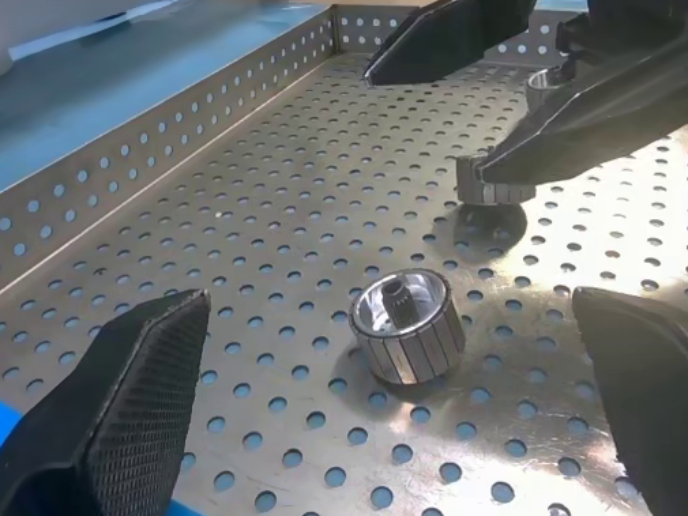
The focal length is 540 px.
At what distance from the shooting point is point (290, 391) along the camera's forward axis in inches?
7.34

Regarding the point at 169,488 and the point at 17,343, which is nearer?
the point at 169,488

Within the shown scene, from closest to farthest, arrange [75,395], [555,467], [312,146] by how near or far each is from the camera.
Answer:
[75,395] → [555,467] → [312,146]

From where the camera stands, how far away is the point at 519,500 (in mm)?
148

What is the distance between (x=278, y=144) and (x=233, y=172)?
0.127 ft

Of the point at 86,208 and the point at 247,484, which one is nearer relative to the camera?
the point at 247,484

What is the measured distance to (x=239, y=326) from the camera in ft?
0.706

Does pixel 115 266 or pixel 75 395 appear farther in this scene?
pixel 115 266

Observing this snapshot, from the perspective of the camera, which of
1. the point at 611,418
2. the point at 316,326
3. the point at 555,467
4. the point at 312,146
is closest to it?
the point at 611,418

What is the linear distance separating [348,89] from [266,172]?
0.422 feet

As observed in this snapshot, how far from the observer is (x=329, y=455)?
0.165 metres

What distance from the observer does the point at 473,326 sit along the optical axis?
203 millimetres

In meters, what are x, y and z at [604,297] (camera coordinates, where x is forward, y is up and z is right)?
(0.097, -0.007, 0.047)

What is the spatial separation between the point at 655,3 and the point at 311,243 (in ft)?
0.523

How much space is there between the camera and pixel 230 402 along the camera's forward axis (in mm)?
185

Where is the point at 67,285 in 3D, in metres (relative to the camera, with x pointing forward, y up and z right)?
(0.248, -0.013, -0.130)

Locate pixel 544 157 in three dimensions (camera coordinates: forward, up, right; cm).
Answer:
(15.2, 2.8, 5.7)

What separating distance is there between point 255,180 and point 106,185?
0.080 meters

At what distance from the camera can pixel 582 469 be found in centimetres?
15.3

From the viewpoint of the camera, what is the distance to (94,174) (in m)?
0.281

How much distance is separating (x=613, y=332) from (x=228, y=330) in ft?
0.506

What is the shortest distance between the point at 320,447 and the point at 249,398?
33 millimetres

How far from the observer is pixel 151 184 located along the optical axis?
313 millimetres
